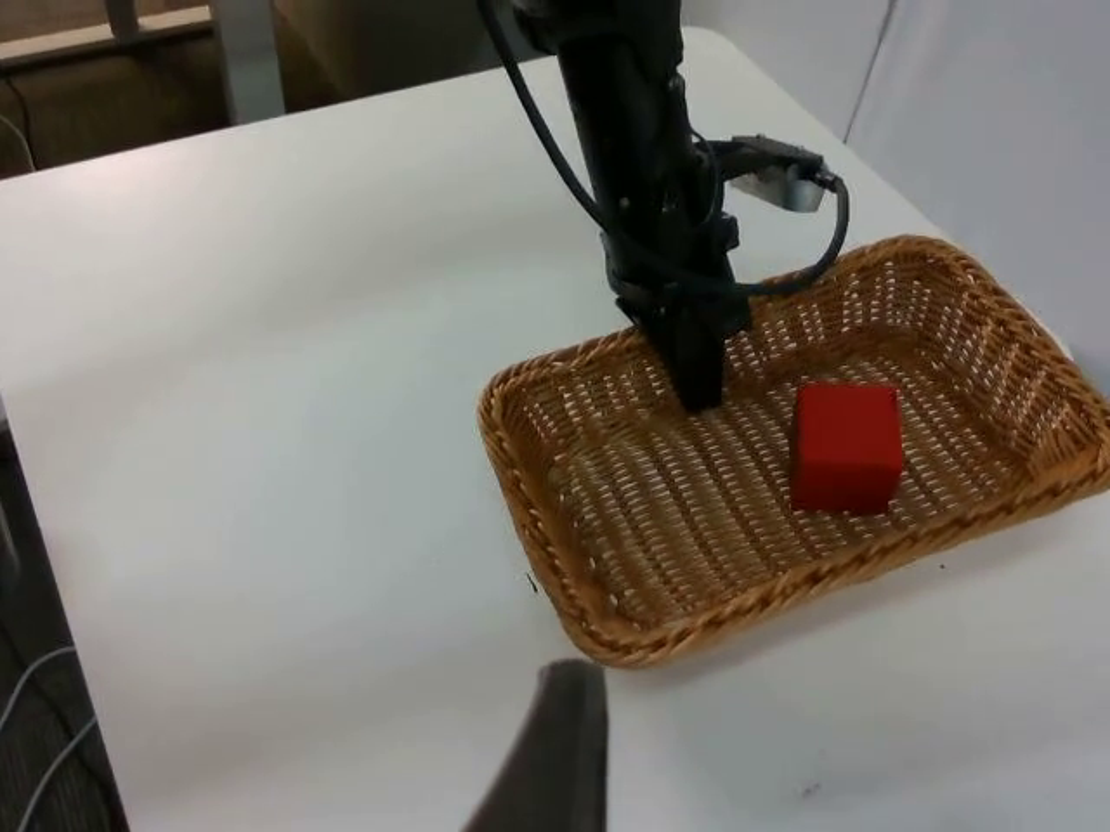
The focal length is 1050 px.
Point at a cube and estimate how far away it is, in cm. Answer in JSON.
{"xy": [848, 446], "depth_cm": 59.2}
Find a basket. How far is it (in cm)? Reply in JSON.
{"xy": [571, 519], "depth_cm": 62.6}
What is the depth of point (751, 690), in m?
0.58
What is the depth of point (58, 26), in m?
2.15
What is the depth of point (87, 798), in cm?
124.5
